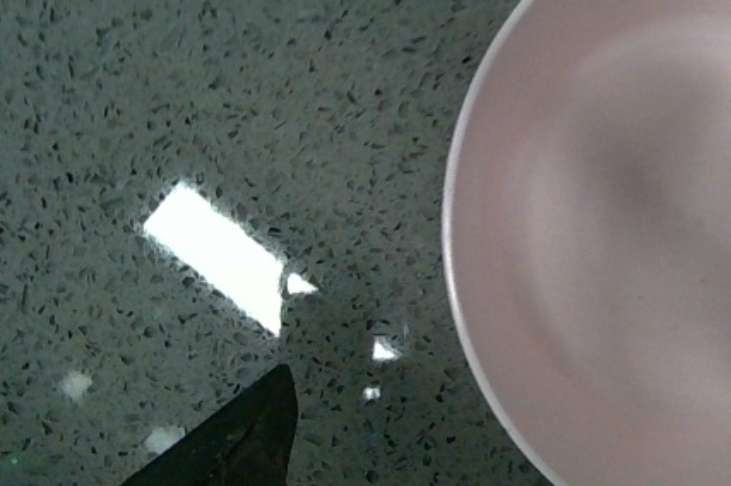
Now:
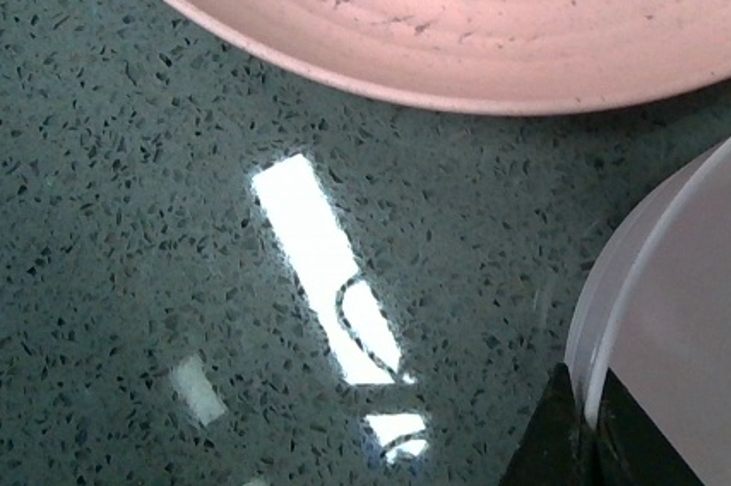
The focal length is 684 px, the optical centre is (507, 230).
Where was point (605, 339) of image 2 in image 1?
moved
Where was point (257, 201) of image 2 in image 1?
out of view
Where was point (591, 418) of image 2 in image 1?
on the gripper
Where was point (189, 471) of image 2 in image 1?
out of view
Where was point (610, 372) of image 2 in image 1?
on the gripper
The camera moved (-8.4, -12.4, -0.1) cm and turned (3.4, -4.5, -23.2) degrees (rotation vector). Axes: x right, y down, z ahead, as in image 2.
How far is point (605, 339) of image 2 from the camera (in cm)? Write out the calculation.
Same point in image 1: it moved, so can't triangulate
Depth ~ 9.0 cm
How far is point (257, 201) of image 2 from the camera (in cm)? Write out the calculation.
Same point in image 1: out of view, so can't triangulate
Depth ~ 15.5 cm
